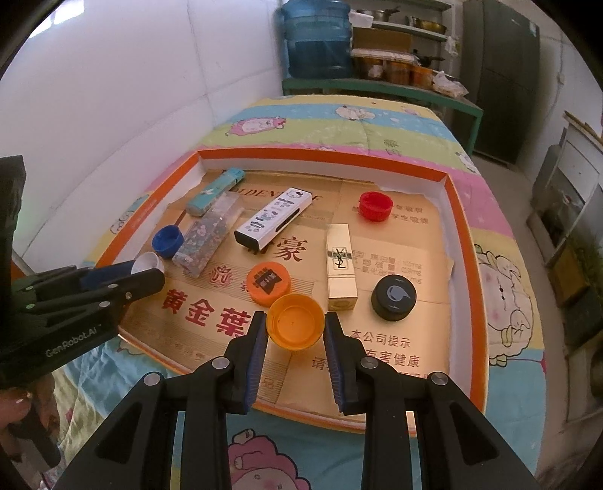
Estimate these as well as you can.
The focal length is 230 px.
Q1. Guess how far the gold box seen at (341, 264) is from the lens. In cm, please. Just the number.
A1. 14.8

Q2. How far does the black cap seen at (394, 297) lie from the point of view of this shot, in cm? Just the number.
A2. 13.8

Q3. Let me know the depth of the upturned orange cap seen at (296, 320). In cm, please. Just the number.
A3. 11.8

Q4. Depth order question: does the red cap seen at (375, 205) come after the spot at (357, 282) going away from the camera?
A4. yes

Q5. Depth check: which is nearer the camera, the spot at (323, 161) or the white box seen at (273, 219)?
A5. white box seen at (273, 219)

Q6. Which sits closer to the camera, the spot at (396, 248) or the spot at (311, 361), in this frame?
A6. spot at (311, 361)

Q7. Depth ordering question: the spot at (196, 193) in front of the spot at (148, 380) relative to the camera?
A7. no

